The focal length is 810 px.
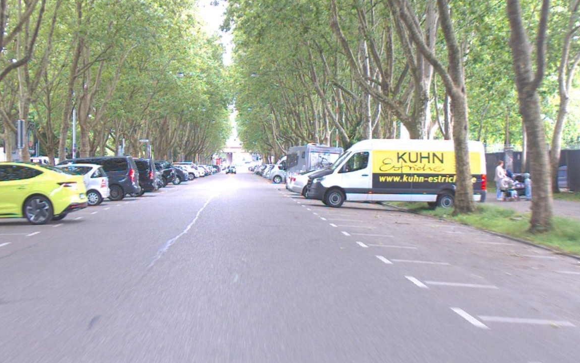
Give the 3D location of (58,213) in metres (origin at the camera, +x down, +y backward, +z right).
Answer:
(0.80, -20.92, -6.04)

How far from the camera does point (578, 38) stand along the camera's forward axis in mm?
42127

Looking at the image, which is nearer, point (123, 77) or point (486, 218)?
point (486, 218)

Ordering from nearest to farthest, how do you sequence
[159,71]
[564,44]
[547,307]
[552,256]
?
[547,307], [552,256], [564,44], [159,71]

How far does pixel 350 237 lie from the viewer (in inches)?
671

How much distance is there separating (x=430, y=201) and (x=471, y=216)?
7.62m

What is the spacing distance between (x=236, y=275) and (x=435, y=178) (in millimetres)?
21271

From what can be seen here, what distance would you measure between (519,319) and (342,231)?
1001 cm

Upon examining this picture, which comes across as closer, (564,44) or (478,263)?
(478,263)

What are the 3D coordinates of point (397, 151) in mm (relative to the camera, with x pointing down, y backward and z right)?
(-1110, -31360, 4151)

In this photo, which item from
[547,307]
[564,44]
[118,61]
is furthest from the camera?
[118,61]

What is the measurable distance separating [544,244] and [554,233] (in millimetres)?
1194

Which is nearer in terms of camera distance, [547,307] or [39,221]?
[547,307]

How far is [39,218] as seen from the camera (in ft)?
68.6

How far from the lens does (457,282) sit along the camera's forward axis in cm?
1106

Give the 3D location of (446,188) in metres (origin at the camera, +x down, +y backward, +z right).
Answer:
(0.24, -31.70, 6.08)

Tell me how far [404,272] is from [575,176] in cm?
2949

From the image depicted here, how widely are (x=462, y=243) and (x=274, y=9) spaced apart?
90.1 ft

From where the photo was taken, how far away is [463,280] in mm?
11267

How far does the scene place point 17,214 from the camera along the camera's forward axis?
68.5ft

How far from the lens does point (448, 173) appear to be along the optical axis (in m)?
31.4

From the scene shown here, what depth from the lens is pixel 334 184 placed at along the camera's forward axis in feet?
102

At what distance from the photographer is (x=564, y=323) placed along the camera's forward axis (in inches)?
334
